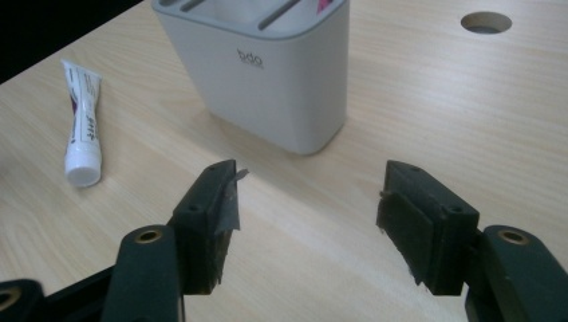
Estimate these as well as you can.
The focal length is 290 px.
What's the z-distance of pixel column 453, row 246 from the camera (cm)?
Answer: Approximately 7.0 cm.
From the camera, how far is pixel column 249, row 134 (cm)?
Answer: Approximately 27.9 cm.
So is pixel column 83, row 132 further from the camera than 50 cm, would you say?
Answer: Nope.
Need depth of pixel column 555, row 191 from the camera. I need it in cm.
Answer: Approximately 19.5 cm.
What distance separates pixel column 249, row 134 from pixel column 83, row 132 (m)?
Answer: Approximately 0.160 m.
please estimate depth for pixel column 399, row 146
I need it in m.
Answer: Approximately 0.241 m.
